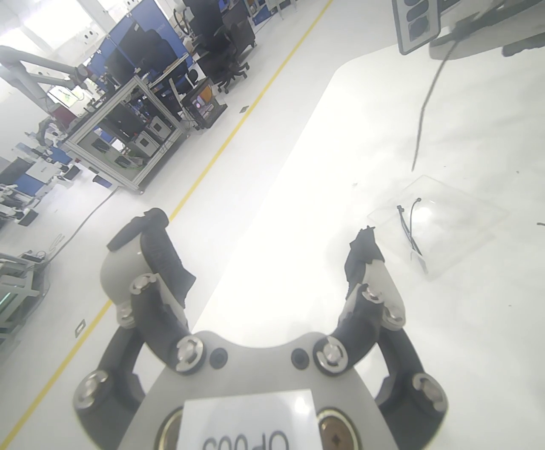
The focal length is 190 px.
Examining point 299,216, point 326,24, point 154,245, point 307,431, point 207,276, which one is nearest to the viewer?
point 307,431

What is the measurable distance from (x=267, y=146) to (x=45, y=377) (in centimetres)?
284.6

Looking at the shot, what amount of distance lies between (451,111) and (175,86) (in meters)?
3.317

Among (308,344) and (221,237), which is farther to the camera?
(221,237)

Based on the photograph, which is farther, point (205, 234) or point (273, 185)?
point (205, 234)

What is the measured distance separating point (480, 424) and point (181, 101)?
10.851 feet

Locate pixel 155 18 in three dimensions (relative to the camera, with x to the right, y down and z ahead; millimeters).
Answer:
(-1722, -3308, 3064)

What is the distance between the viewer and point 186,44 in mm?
3121

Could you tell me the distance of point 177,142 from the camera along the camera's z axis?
306.0 centimetres

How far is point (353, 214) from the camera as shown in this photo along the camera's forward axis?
12.83 inches

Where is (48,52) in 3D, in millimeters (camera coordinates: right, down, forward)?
(-4269, -3410, 3784)

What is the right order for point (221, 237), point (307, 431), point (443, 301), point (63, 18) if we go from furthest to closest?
point (63, 18), point (221, 237), point (443, 301), point (307, 431)

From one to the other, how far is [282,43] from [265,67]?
63.2 cm

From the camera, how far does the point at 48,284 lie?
2683 millimetres

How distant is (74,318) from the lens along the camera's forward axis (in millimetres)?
1915

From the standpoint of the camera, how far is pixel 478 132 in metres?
0.291

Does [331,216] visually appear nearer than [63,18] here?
Yes

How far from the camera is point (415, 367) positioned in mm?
69

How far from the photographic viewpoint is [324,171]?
0.410m

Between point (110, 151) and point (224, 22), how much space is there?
2489 mm

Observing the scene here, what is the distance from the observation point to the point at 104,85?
2458 mm

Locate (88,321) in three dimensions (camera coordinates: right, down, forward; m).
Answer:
(-1.619, 0.907, 1.772)

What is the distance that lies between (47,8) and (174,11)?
9.101ft
